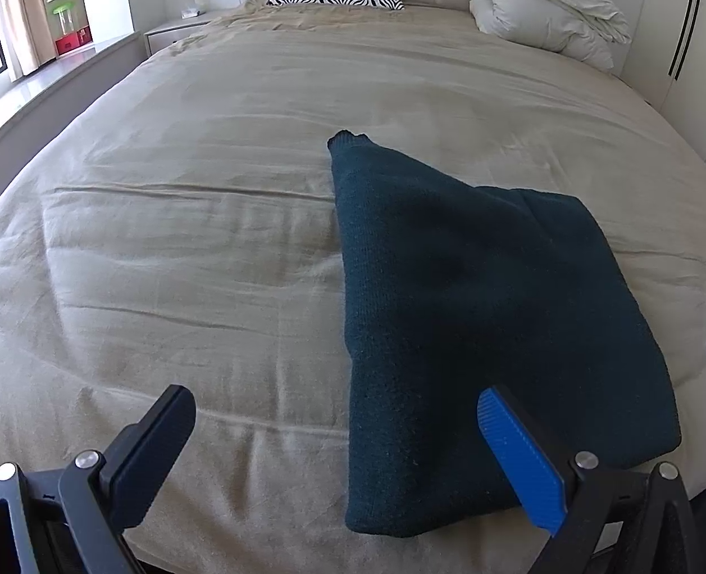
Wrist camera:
camera range to point (516,464): 3.2in.
range to point (186,236): 10.0in.
point (309,457) → point (516,464) length: 4.7in.
depth diff point (238,71) - point (328,466): 13.2in.
